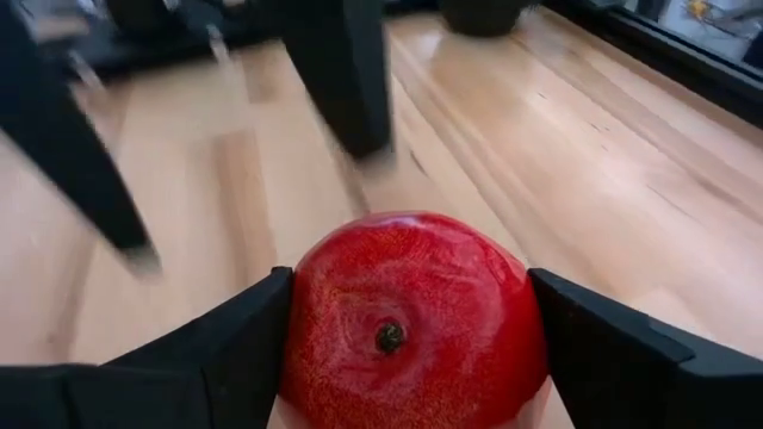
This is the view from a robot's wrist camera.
**How far would my fingertips travel in a straight line to get to the round red fruit @ (405,316) (centimeters)? Answer in JSON.**
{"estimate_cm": 3.3}

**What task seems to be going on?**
A gripper seems to be grasping a red, fruit-like object over a wooden surface.

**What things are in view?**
A shiny red fruit-like object, dark gripper fingers, a wooden surface and some blurry dark items in the background.

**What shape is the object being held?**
It is rounded, with a small dark spot in a dip facing the camera.

